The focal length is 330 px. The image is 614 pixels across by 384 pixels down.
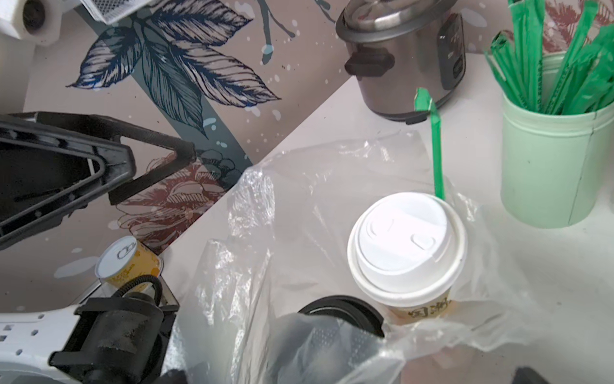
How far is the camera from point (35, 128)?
6.84 inches

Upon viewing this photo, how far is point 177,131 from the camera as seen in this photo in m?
0.678

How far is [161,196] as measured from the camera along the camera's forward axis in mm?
697

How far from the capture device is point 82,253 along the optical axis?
648mm

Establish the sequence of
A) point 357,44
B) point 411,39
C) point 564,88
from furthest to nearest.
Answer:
1. point 357,44
2. point 411,39
3. point 564,88

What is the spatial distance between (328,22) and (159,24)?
1.244 feet

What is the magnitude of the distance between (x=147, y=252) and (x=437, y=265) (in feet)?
1.758

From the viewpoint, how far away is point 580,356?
27.5cm

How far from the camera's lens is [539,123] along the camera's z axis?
0.927ft

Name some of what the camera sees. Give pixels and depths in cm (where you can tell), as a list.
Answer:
- cooker (406, 58): 49.3 cm
- carrier bag (288, 213)
- straw cup (552, 163): 30.1 cm
- paper cup (421, 309)

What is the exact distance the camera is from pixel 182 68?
0.649 metres

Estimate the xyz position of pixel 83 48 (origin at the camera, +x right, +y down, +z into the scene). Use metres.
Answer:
(-0.340, -0.207, 0.559)

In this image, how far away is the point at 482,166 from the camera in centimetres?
46.1

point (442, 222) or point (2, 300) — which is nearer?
point (442, 222)

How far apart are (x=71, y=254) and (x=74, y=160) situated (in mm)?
539

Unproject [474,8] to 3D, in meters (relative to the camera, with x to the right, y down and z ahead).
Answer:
(0.347, -0.352, 0.640)

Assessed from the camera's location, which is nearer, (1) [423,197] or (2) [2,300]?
(1) [423,197]

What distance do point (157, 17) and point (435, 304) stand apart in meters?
0.624
